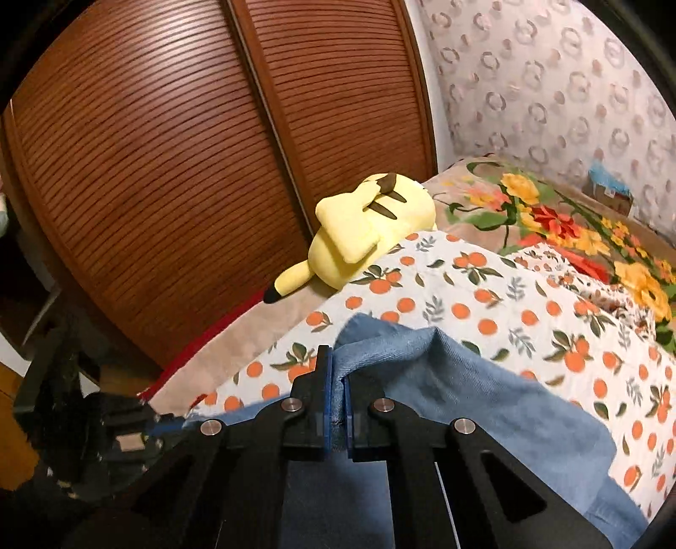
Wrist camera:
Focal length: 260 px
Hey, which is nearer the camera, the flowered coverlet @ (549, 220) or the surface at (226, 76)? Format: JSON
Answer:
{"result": "surface at (226, 76)"}
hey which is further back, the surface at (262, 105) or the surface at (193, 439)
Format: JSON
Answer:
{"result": "surface at (262, 105)"}
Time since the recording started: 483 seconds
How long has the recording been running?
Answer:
The recording has been running for 483 seconds.
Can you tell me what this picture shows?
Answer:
A black gripper holds a piece of blue fabric over a bed with patterned covers, with a yellow plush toy near brown wooden panels in the background.
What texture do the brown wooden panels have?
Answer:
They are covered with narrow parallel grooves or slats.
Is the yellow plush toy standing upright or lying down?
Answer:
Lying down
